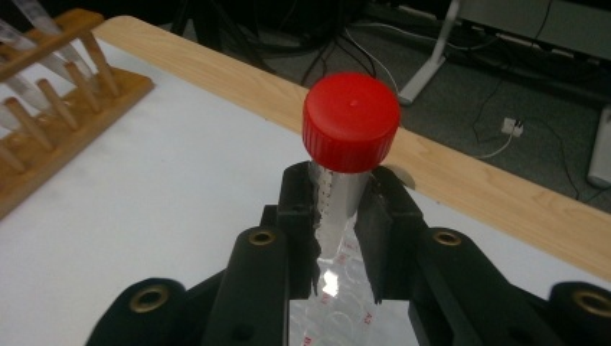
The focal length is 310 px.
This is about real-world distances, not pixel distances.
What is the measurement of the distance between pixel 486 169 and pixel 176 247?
324 millimetres

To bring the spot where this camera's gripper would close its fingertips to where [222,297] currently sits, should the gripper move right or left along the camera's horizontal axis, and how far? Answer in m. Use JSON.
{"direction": "left", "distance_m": 0.023}

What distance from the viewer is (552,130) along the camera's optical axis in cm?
127.0

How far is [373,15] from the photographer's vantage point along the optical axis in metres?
1.855

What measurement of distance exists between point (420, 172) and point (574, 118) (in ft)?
4.703

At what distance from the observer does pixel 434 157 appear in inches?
13.91

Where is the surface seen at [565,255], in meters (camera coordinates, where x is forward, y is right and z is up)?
(0.281, 0.236, -0.075)

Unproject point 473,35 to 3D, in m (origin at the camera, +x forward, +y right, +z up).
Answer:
(1.689, 0.914, 0.745)

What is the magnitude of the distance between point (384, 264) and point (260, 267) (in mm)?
33

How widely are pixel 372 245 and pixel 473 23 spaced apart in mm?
2002

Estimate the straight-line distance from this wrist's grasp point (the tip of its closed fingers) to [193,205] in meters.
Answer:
0.205

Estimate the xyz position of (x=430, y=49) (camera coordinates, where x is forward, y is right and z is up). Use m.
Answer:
(1.652, 0.663, 0.651)

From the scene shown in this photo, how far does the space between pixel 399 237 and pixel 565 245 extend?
0.309 metres

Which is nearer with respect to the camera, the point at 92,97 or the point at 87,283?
the point at 87,283

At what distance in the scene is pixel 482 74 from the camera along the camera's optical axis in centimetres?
152.6

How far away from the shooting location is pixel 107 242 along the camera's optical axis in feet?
0.850

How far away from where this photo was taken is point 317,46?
1629 mm

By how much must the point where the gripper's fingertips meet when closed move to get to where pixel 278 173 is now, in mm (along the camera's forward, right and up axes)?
(196, -34, 5)

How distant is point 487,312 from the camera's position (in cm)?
5.0

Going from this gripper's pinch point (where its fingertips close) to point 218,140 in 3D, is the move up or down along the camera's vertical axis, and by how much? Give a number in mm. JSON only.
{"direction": "up", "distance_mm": 41}

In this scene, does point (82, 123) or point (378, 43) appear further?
point (378, 43)

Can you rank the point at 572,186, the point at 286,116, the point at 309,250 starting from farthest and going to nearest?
the point at 572,186 → the point at 286,116 → the point at 309,250

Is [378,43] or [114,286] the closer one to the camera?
[114,286]

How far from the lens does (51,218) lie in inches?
10.70

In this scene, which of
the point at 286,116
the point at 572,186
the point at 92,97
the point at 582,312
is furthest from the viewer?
the point at 572,186

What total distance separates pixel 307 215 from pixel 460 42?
1.890m

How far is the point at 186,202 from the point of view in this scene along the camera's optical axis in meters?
0.286
